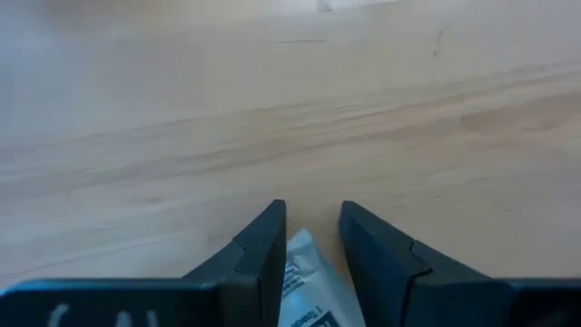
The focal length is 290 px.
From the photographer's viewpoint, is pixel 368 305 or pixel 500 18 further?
pixel 500 18

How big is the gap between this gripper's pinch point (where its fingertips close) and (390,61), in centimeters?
6.5

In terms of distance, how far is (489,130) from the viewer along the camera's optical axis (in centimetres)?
10.5

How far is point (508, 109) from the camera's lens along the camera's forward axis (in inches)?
4.20

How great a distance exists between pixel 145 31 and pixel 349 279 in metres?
0.116

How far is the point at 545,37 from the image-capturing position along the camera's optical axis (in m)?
0.115

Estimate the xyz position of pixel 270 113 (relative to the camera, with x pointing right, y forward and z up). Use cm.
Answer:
(-0.8, 10.4, 1.9)

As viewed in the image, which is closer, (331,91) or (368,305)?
(368,305)

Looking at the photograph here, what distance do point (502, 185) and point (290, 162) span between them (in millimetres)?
73

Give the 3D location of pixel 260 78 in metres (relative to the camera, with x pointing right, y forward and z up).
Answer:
(-0.012, 0.108, 0.032)

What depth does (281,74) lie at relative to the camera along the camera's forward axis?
0.354ft

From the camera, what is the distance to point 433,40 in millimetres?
113

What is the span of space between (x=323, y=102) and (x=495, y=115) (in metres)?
0.063

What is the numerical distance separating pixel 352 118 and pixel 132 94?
79 mm

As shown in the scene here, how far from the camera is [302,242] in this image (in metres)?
0.093

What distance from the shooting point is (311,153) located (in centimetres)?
10.1

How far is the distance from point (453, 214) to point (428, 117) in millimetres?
35

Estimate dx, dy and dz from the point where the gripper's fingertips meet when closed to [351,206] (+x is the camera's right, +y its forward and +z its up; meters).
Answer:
(0.009, -0.013, 0.006)

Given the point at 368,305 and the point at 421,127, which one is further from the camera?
the point at 421,127

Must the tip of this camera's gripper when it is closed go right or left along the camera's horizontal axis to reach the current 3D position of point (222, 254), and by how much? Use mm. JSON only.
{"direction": "left", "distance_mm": 26}

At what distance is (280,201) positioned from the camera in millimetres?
99

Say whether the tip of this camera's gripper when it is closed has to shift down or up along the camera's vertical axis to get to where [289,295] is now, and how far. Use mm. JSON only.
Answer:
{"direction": "down", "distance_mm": 20}

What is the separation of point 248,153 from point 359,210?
0.135ft

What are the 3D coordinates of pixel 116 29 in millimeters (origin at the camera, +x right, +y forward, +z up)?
(-67, 111, 52)

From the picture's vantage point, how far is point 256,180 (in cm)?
9.8
